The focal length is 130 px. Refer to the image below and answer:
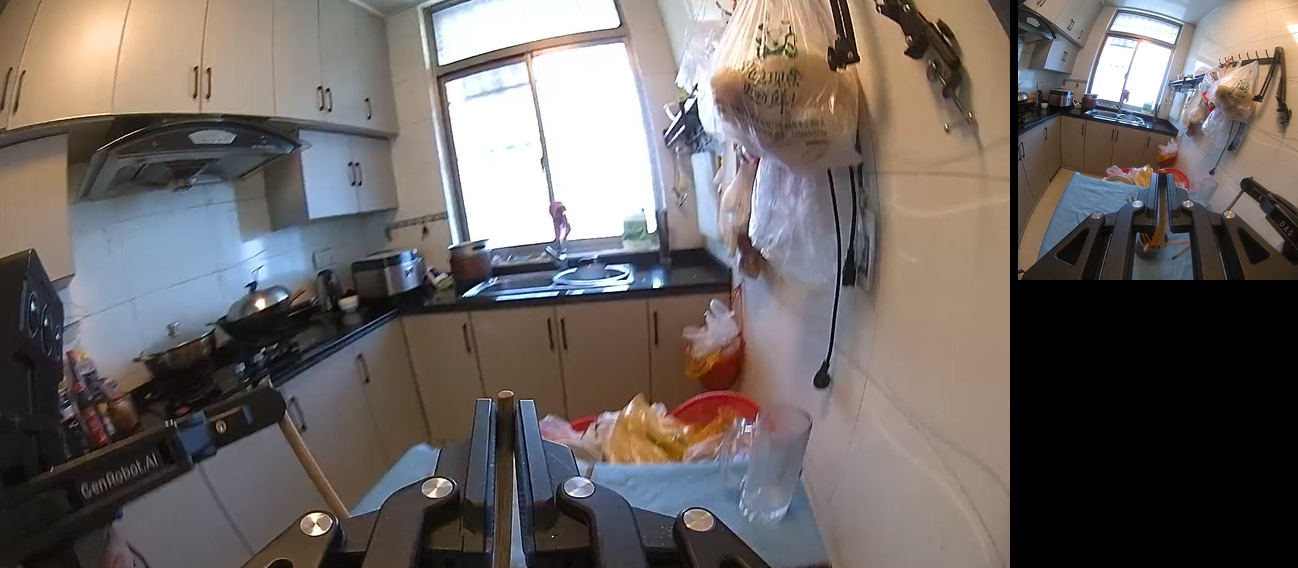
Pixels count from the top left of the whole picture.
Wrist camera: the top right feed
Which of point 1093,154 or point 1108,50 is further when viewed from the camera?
point 1108,50

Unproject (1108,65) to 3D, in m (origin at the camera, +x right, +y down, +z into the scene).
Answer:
(-0.775, -1.164, 1.731)

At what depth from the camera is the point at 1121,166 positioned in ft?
5.268

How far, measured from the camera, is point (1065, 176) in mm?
1342

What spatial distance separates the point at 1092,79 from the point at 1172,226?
218.7 cm

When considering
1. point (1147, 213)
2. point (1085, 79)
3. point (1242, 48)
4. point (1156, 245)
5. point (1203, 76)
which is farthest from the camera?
point (1085, 79)

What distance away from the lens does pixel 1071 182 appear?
48.0cm

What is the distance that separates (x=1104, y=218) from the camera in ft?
0.215

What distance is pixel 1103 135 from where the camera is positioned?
4.670 feet

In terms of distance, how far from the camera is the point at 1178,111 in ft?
5.329

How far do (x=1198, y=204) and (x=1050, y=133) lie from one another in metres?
1.524

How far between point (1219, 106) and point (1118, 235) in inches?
27.39

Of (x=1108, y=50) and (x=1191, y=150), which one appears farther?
(x=1108, y=50)

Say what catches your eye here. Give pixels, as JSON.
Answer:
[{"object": "window", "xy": [1129, 73]}]

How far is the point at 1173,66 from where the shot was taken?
179.9cm

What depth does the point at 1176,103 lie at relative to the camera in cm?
170.0

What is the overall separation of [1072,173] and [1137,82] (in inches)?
63.28

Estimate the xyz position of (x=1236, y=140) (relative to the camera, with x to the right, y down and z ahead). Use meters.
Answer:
(0.443, 0.001, 0.661)
